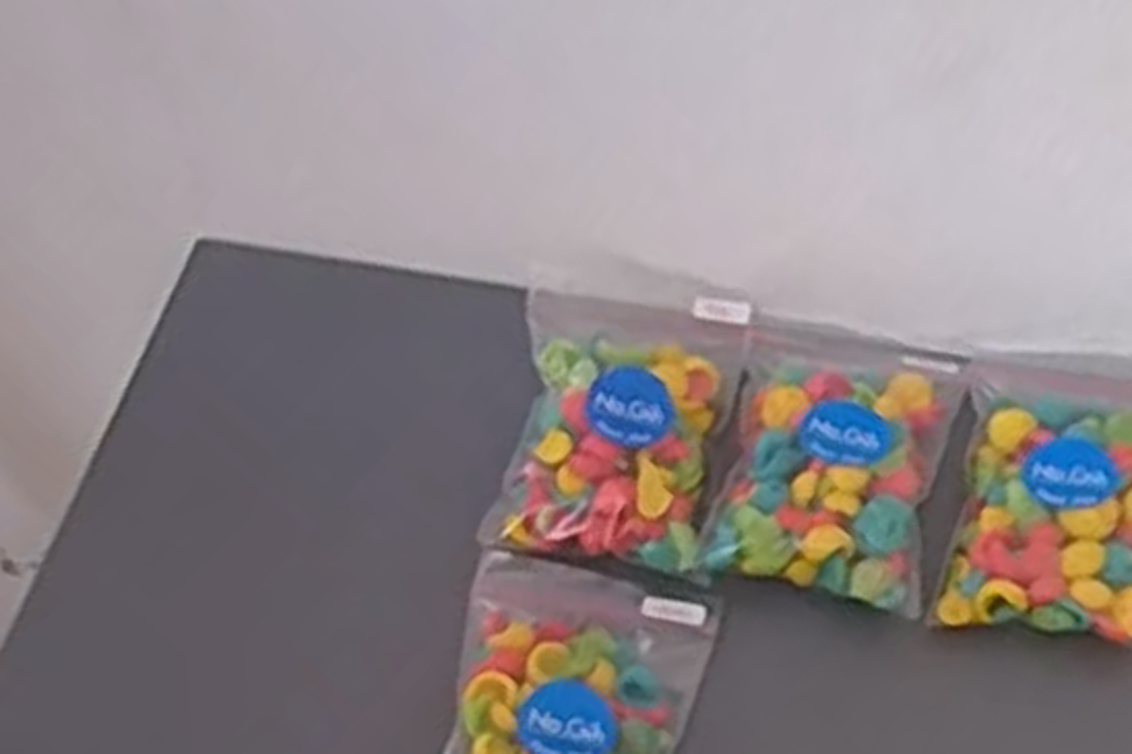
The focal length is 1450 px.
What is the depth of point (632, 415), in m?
0.479
